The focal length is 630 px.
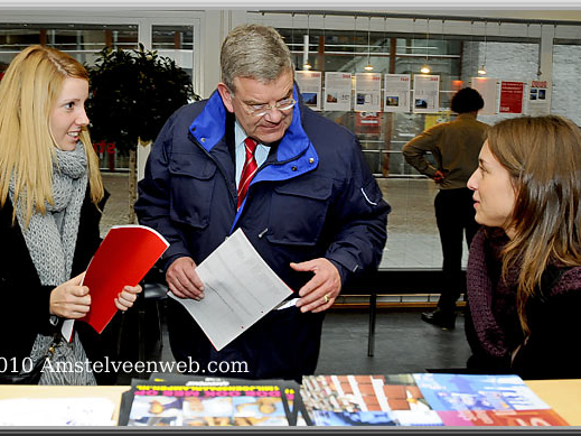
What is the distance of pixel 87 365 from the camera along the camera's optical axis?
198cm

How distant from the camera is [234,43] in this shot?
72.6 inches

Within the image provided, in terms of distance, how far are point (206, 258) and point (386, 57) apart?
14.9 ft

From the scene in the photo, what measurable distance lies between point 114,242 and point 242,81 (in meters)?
0.62

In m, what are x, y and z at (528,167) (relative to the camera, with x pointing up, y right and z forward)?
(0.13, 0.60, 1.60)

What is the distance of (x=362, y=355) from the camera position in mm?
4736

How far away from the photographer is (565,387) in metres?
1.33

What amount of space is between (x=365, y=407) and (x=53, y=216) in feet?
4.23

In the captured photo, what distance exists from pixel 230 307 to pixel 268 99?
0.63 m

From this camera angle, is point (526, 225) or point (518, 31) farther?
point (518, 31)

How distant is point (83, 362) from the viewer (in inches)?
79.0

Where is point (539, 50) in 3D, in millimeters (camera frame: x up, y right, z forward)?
(1625, 2419, 6165)

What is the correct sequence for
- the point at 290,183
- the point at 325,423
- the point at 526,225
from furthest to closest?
the point at 290,183 → the point at 526,225 → the point at 325,423

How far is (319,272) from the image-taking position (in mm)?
1859

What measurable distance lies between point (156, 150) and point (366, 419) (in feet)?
4.37

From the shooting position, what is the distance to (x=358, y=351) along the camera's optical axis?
4.84 metres

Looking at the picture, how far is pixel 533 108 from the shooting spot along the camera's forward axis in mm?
6160

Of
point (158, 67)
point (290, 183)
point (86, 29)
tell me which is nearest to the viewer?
point (290, 183)

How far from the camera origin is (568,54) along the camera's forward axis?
625cm

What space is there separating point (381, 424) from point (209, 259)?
2.93 feet

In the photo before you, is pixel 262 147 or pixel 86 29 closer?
pixel 262 147

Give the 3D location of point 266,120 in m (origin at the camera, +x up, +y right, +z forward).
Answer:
(0.29, -0.07, 1.85)
